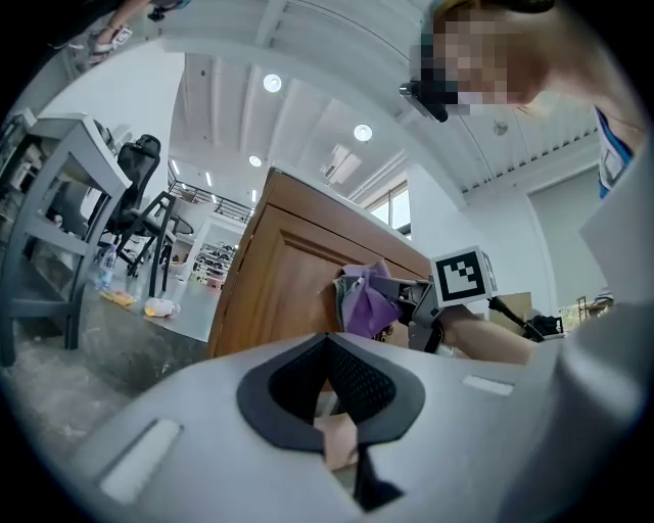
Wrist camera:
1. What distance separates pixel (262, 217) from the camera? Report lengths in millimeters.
Estimated at 235 mm.
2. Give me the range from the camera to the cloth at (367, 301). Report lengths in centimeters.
I'd say 27.7 cm.
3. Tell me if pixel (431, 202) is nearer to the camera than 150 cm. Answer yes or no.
No
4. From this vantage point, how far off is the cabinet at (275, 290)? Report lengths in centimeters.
It's about 22.7 cm away.
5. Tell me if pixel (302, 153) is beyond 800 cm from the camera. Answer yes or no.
No
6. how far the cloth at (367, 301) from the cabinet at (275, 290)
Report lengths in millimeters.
It comes to 165 mm.
